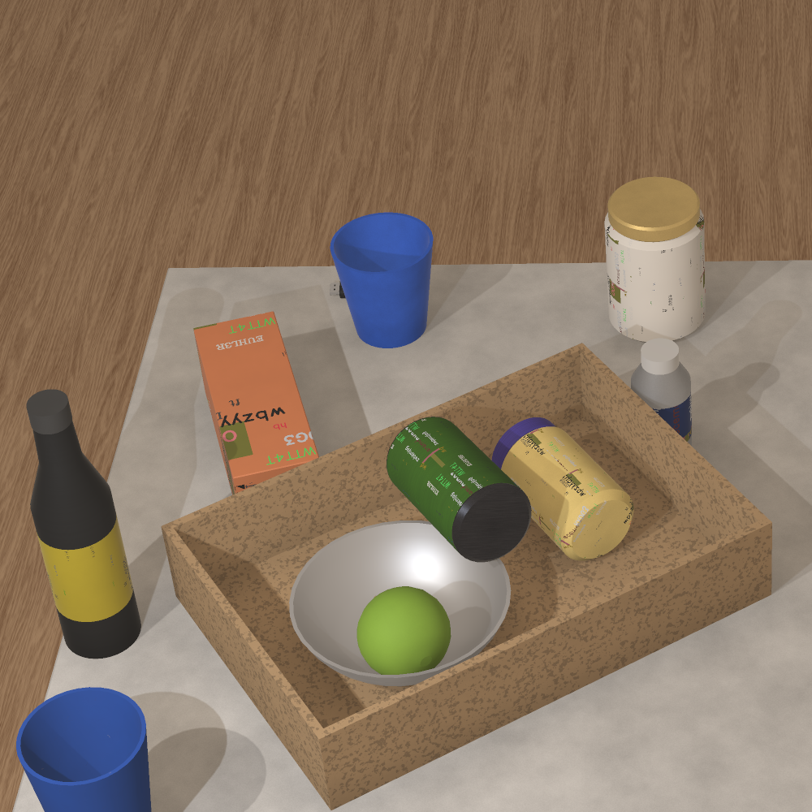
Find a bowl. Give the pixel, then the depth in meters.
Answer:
[384, 566], 1.852 meters

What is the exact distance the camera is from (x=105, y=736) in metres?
1.676

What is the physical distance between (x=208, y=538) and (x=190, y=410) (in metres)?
0.224

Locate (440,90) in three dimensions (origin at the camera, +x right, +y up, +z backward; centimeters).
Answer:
(5.1, 46.8, -356.7)

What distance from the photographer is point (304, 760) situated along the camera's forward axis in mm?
1714

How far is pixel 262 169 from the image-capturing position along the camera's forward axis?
3.451 metres

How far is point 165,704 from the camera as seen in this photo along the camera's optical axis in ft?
5.882

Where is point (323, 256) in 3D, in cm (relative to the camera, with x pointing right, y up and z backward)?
(-11.2, 20.3, -327.6)

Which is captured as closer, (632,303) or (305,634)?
(305,634)

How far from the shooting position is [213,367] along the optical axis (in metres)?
1.980

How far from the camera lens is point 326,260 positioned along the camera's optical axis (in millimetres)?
3270

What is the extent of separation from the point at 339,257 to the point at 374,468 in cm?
24.9

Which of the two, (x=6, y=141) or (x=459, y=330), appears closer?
(x=459, y=330)

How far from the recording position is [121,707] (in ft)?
5.423

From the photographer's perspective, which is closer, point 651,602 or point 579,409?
point 651,602

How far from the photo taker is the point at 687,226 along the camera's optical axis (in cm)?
199.4

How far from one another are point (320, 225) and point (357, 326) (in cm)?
125.6

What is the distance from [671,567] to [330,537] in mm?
302
